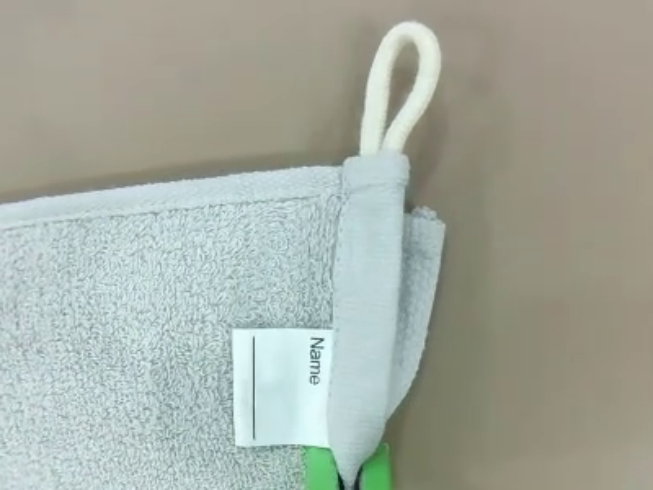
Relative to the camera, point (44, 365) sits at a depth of 16 cm.
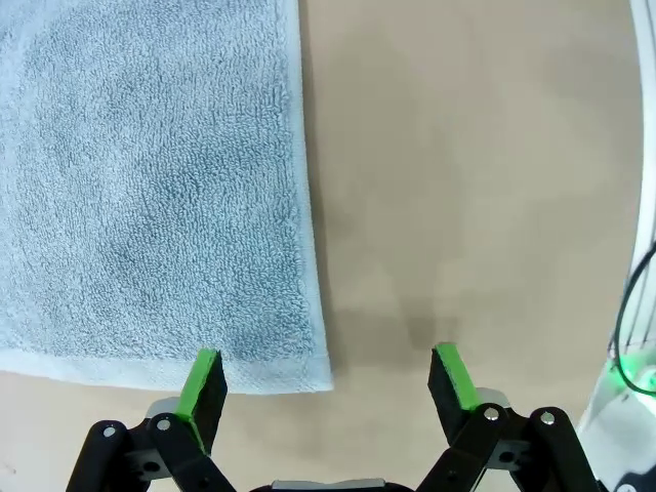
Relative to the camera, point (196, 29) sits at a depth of 12 cm.
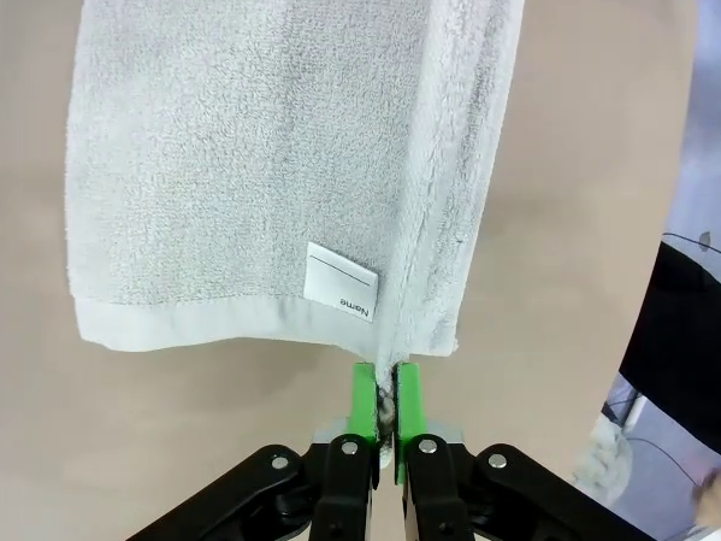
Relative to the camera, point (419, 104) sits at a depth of 14 cm.
